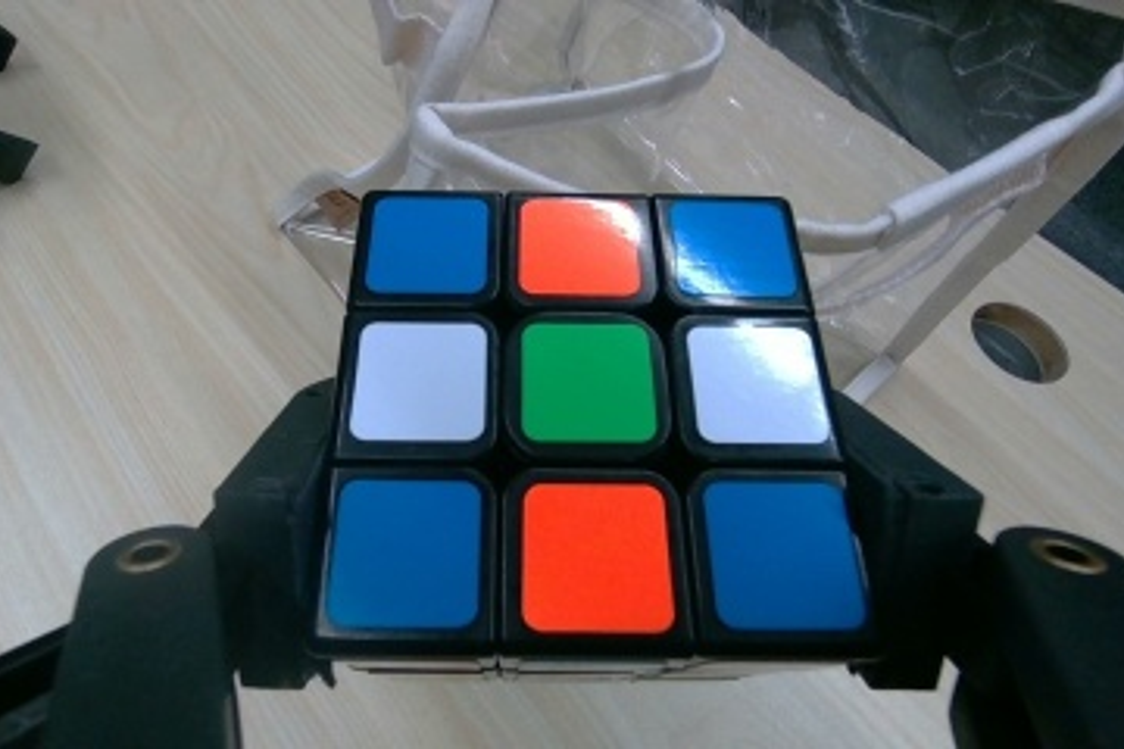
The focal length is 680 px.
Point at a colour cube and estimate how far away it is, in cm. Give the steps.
Location: (585, 522)
Endpoints: (336, 431), (838, 440)
Size in the image = √((838 − 336)² + (440 − 431)²) = 502 px
Actual size ≈ 5.7 cm
Depth = focal length × actual size / size in the image = 680 × 5.7 / 502 = 7.7 cm
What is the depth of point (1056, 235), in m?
1.413
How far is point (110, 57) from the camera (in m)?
0.387
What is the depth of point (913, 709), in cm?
24.5
